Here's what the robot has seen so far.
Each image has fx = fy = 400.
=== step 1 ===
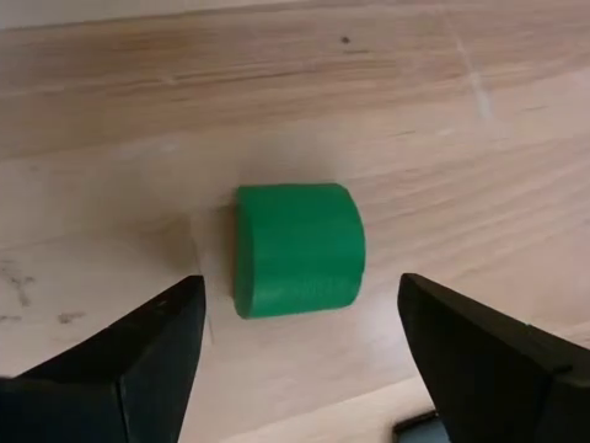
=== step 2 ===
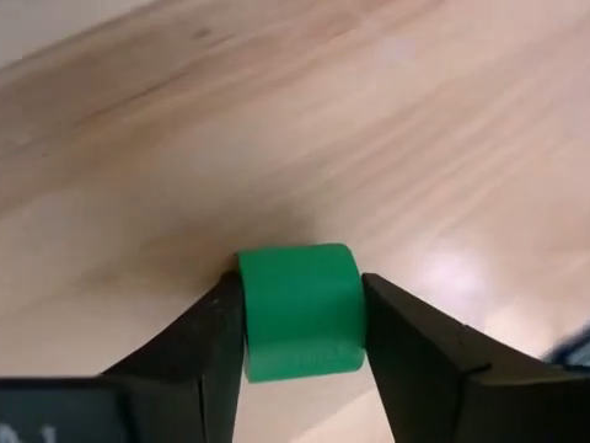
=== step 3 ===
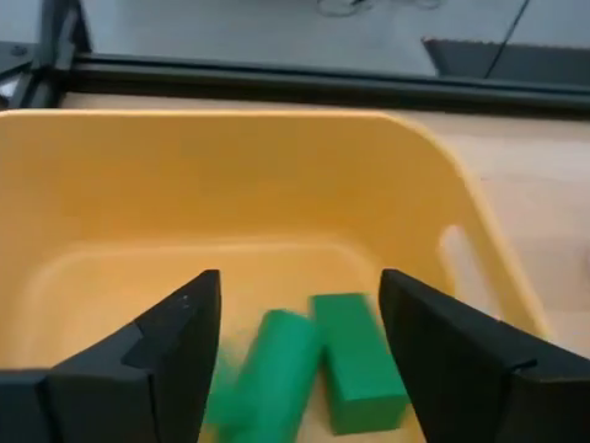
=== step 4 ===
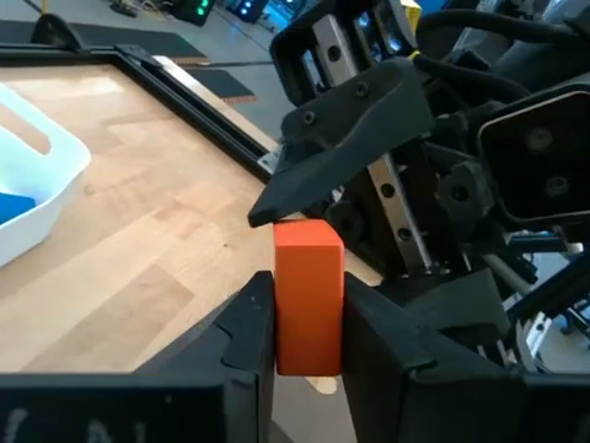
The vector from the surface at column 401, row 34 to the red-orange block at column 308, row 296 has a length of 13.1 centimetres.
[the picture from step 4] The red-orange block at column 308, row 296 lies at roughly 8.9 centimetres from the camera.
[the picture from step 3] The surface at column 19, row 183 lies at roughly 16.7 centimetres from the camera.
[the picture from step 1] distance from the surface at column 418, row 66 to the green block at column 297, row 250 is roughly 6.0 centimetres
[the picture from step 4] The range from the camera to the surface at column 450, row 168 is 17.0 centimetres.
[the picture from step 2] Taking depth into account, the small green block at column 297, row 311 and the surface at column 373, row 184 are 4.7 centimetres apart.
